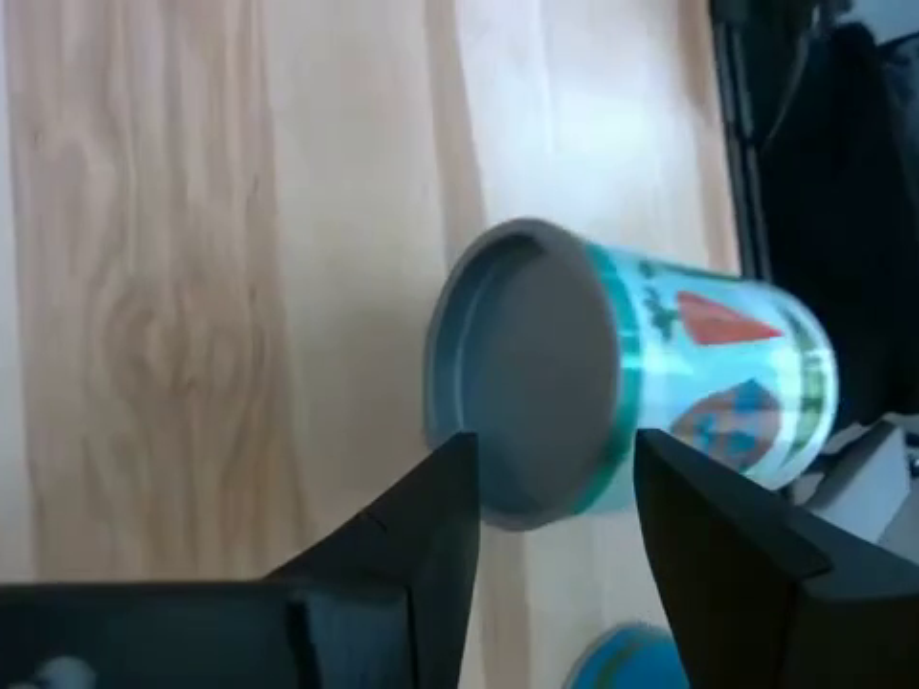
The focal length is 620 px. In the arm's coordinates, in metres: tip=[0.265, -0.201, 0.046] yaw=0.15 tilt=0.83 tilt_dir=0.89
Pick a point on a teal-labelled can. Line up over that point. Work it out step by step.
Teal-labelled can: pixel (648, 364)
Where the gripper would land: (557, 459)
Error right in the image ≈ 0.009 m
Error up in the image ≈ 0.016 m
Image right, in the arm's axes = (cos(yaw), sin(yaw)) = (cos(0.15), sin(0.15)) = (0.989, 0.149)
Image up, in the arm's axes = (-sin(yaw), cos(yaw)) = (-0.149, 0.989)
Move = error right * image right + error up * image up = 0.009 * (0.989, 0.149) + 0.016 * (-0.149, 0.989) = (0.007, 0.017) m
Goal = tip + move = (0.265, -0.201) + (0.007, 0.017) = (0.272, -0.184) m
Distance to move = sqrt(0.007^2 + 0.017^2) = 0.018 m
Lined up already (within 0.02 m)? 0.018 < 0.02, so yes
